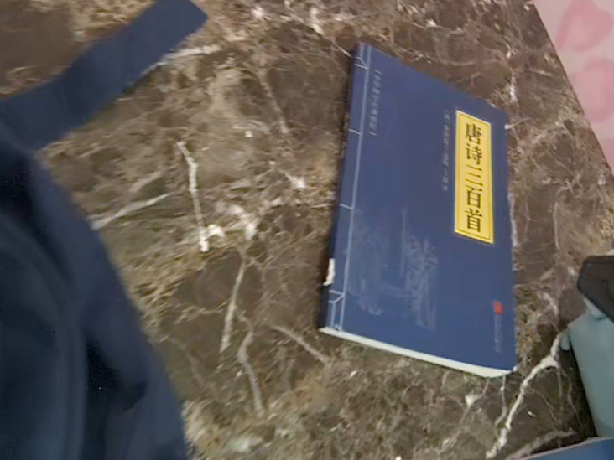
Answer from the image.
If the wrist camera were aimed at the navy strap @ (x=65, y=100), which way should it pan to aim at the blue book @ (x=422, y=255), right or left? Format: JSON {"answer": "right"}
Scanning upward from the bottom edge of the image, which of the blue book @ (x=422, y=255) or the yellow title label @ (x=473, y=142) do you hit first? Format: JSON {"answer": "the blue book"}
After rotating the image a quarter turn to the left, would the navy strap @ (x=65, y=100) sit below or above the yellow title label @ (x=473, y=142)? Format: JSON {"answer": "below"}
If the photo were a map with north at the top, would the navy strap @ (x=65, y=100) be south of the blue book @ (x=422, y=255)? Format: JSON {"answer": "no"}
